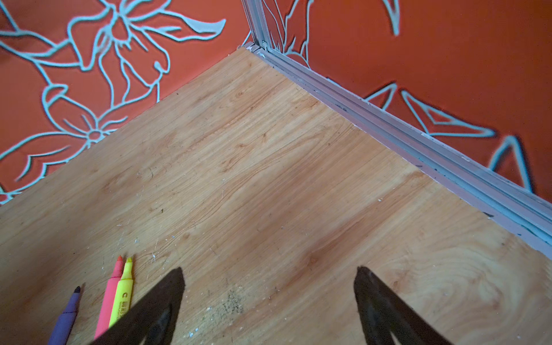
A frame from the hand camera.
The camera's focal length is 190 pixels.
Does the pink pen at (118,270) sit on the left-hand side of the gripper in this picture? yes
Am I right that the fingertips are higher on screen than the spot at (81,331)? Yes.
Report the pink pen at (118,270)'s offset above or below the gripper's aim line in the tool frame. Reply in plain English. The TCP, moving up or down in gripper coordinates to center on the pink pen at (118,270), needs to go 12.9 cm down.
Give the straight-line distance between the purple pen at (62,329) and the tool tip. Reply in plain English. Measured at the fingertips, my distance to the purple pen at (62,329) is 29.8 cm.
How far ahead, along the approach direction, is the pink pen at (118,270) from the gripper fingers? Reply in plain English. The along-axis distance from the fingertips to the pink pen at (118,270) works out to 10.1 cm.
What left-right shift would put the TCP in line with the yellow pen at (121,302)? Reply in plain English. The off-center distance of the yellow pen at (121,302) from the gripper centerline is 16.4 cm left.
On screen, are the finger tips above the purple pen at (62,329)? Yes.
